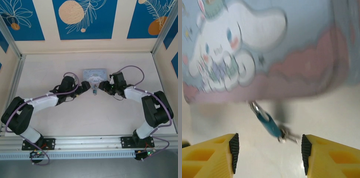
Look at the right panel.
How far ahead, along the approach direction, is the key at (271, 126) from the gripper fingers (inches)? Roughly 1.9 inches
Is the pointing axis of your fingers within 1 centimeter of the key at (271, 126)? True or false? False
